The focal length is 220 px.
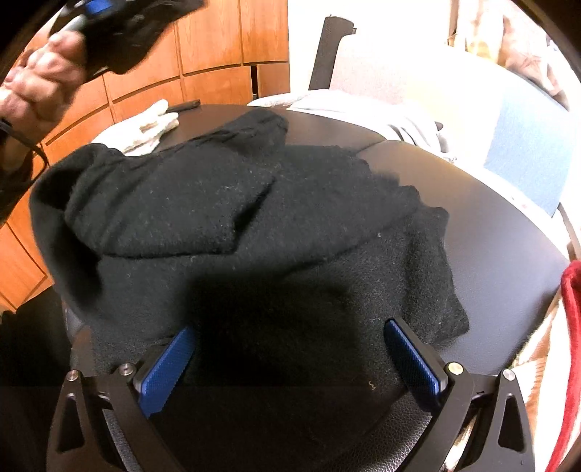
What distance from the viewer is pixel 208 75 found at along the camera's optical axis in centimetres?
83.0

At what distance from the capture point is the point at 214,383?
10.2 cm

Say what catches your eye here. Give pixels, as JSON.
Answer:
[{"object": "chair", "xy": [363, 54]}, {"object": "black knit sweater", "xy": [254, 225]}, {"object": "dark round table", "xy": [490, 232]}]

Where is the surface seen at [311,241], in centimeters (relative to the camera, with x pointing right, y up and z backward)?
(1.4, 0.5, -15.0)

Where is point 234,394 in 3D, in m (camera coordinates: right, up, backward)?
(-0.030, -0.079, -0.098)

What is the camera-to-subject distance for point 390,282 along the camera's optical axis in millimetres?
136

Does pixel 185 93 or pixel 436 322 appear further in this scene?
pixel 185 93

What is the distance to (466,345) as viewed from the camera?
0.11m

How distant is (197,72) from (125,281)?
117.3 cm

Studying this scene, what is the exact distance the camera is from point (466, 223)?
0.615 ft

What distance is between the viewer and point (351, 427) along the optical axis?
83 mm

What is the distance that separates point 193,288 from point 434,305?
0.16 m

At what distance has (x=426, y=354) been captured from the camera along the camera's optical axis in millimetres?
73

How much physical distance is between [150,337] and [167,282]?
0.04 meters

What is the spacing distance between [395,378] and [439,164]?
345 mm

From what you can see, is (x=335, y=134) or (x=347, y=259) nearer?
(x=347, y=259)

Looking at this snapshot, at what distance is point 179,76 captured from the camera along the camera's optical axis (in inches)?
29.17

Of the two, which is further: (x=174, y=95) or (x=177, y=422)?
(x=174, y=95)
